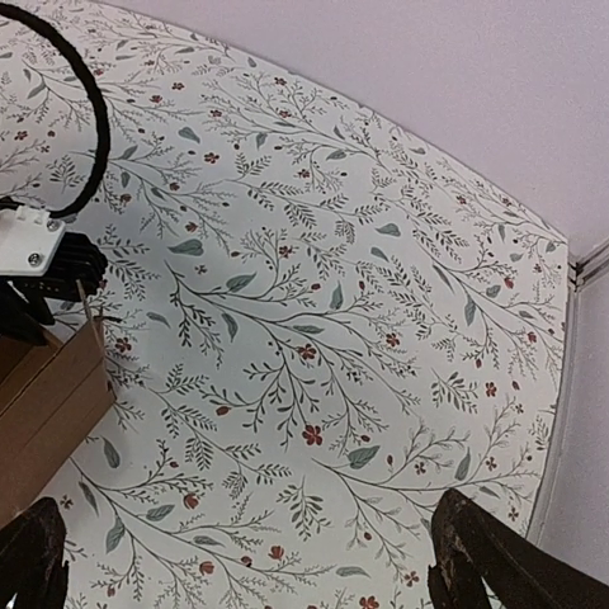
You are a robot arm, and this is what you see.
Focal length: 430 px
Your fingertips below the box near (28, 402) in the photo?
Yes
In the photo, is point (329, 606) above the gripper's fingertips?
No
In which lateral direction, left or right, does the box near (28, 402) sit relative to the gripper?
Left
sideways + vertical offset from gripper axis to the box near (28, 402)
Left by 11.8 cm, down by 5.2 cm
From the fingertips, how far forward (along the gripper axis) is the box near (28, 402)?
10.7 cm
